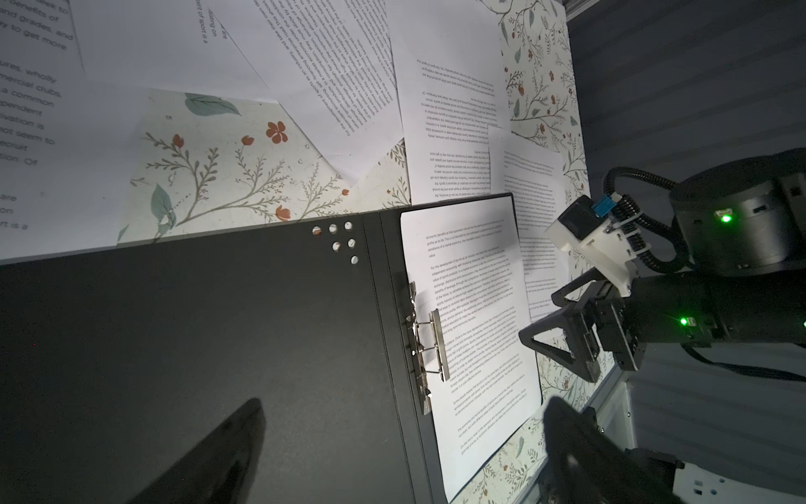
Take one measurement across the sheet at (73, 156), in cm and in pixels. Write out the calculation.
Actual span ~ 11.5 cm
Edge pixels: (73, 33), (73, 250)
Span in the image = 250 - 33 = 217 px
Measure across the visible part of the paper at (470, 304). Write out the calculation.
Actual span ~ 30.0 cm
Edge pixels: (454, 205), (494, 452)
Span in the image = sqrt((494 - 454)**2 + (452 - 205)**2) = 250 px
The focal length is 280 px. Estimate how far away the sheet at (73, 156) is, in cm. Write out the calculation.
Depth = focal length * actual span / span in the image = 280 * 11.5 / 217 = 14.8 cm
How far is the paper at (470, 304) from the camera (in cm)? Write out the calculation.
Depth = focal length * actual span / span in the image = 280 * 30.0 / 250 = 33.6 cm
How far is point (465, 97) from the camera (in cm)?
36.3
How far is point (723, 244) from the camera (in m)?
0.200
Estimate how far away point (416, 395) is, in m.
0.294
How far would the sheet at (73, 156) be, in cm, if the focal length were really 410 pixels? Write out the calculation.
Depth = focal length * actual span / span in the image = 410 * 11.5 / 217 = 21.7 cm
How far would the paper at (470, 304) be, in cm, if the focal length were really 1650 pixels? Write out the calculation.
Depth = focal length * actual span / span in the image = 1650 * 30.0 / 250 = 198.0 cm
